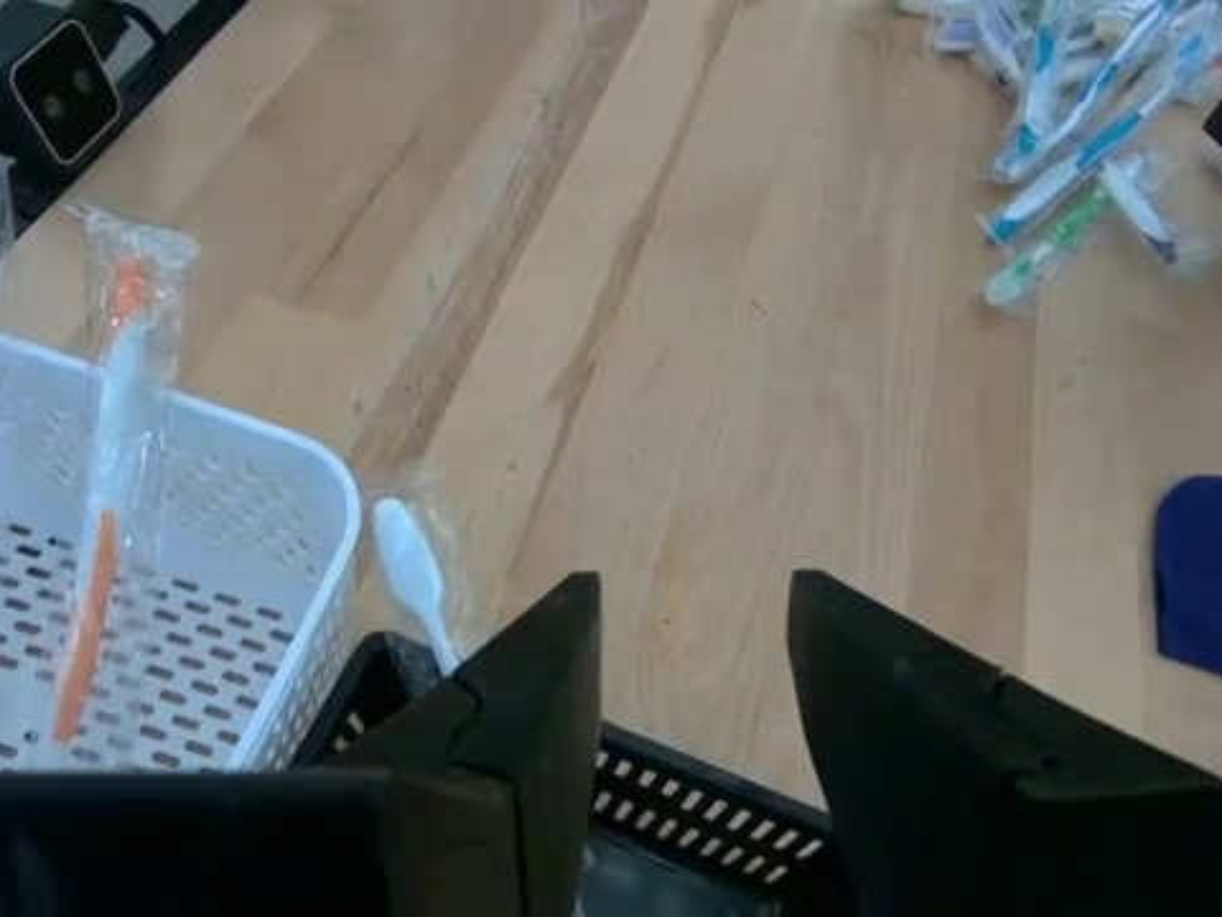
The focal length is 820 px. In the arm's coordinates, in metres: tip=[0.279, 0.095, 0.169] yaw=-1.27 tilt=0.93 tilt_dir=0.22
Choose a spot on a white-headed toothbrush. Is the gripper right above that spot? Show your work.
White-headed toothbrush: pixel (418, 571)
Where the gripper would land: (579, 818)
Gap right in the picture ≈ -0.049 m
Gap up in the picture ≈ 0.047 m
Picture right, in the arm's axes = (cos(yaw), sin(yaw)) = (cos(-1.27), sin(-1.27)) = (0.296, -0.955)
Picture up, in the arm's axes = (-sin(yaw), cos(yaw)) = (0.955, 0.296)
Move = gap right * picture right + gap up * picture up = -0.049 * (0.296, -0.955) + 0.047 * (0.955, 0.296) = (0.030, 0.061) m
Target = tip + move = (0.279, 0.095) + (0.030, 0.061) = (0.309, 0.156) m
Length of the move = sqrt(0.030^2 + 0.061^2) = 0.068 m
Lined up (within 0.02 m)? 0.068 >= 0.02, so no
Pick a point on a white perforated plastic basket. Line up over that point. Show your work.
White perforated plastic basket: pixel (278, 551)
Where the gripper would land: (579, 818)
Gap right in the picture ≈ -0.099 m
Gap up in the picture ≈ 0.069 m
Picture right, in the arm's axes = (cos(yaw), sin(yaw)) = (cos(-1.27), sin(-1.27)) = (0.296, -0.955)
Picture up, in the arm's axes = (-sin(yaw), cos(yaw)) = (0.955, 0.296)
Move = gap right * picture right + gap up * picture up = -0.099 * (0.296, -0.955) + 0.069 * (0.955, 0.296) = (0.037, 0.115) m
Target = tip + move = (0.279, 0.095) + (0.037, 0.115) = (0.316, 0.210) m
Length of the move = sqrt(0.037^2 + 0.115^2) = 0.121 m
Lined up before moving (within 0.02 m)? 0.121 >= 0.02, so no
